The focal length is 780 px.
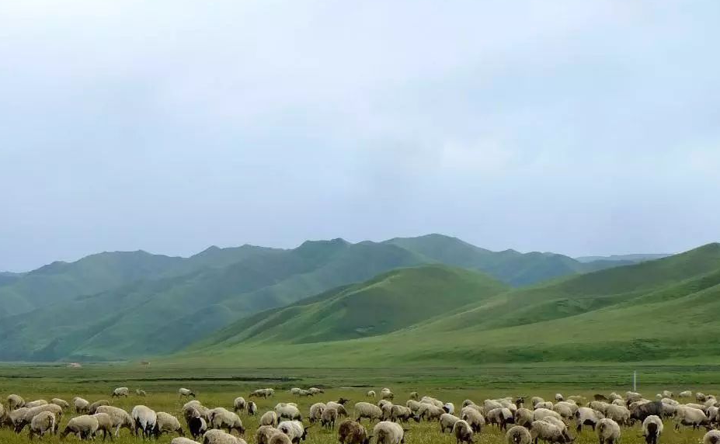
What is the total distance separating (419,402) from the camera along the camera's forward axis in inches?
1830

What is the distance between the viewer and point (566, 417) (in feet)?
138

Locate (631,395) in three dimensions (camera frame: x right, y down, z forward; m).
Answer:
(19.88, 12.78, 55.65)

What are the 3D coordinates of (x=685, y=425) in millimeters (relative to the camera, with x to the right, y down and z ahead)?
(17298, 10868, 40135)

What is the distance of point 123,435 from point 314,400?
30.4m

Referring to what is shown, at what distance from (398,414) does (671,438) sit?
47.9ft

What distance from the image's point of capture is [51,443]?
28930mm

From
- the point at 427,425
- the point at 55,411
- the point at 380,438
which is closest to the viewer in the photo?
the point at 380,438

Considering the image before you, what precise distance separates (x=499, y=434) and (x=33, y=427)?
20.2 m

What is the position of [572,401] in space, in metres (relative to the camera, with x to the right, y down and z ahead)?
(13.13, 11.17, 47.10)

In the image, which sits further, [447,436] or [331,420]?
[331,420]

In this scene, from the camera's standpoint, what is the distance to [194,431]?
100ft

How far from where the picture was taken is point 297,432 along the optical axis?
29582mm

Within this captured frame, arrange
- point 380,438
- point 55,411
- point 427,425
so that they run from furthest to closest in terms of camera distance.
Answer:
point 427,425 > point 55,411 > point 380,438

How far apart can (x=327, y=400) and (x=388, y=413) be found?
2114cm

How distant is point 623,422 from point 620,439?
8.04 meters

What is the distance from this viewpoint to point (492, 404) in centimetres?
4270

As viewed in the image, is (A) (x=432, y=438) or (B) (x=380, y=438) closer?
(B) (x=380, y=438)

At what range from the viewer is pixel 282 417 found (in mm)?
39897

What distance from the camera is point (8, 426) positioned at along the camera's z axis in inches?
1411

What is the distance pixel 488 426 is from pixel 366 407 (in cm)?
670

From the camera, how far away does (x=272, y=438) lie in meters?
24.2

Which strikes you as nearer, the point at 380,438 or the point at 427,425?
the point at 380,438
